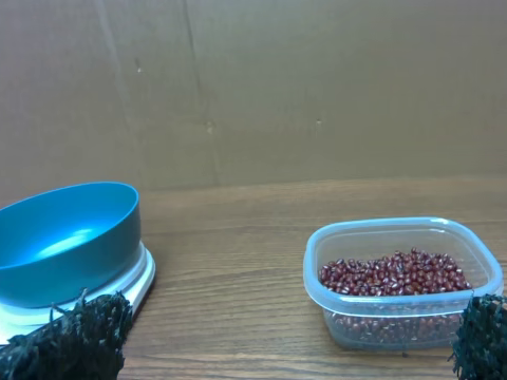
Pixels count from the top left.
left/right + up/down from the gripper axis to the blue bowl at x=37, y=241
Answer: 30.8 centimeters left, then 15.1 centimeters down.
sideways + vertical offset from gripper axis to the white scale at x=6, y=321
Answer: 28.2 centimeters left, then 18.2 centimeters down.
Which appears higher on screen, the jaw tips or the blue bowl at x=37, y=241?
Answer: The blue bowl at x=37, y=241.
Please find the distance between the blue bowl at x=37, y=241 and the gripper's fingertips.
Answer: 43.2 centimeters.
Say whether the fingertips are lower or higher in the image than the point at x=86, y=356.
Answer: Higher.
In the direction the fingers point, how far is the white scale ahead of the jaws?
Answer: 17.1 centimeters.
